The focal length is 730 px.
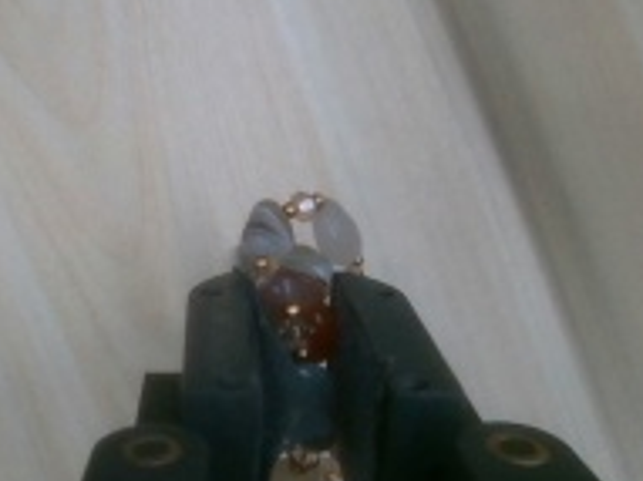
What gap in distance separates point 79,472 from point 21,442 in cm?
1.3

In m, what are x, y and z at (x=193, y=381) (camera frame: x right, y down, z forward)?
(-0.014, 0.015, 0.075)

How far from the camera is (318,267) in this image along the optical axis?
98 mm

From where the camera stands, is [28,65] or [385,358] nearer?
[385,358]

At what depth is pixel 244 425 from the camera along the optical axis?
7.4 centimetres

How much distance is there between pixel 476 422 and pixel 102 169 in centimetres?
10.2

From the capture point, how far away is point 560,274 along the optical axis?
0.170 m

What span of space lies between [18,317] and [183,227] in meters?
0.038

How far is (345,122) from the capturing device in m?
0.165

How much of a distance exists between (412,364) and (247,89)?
0.098m

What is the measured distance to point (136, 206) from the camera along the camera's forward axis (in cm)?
15.0

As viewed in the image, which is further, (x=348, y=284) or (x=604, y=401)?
(x=604, y=401)

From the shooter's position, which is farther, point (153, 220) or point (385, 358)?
point (153, 220)

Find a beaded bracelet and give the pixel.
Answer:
[301,237]

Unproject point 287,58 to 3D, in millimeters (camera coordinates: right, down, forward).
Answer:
(-8, -40, 164)

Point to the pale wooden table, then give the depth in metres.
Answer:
(65,132), 0.149 metres

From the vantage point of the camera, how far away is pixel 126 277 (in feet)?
0.482

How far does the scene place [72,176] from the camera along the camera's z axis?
0.148m

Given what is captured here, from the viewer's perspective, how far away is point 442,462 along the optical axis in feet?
0.244
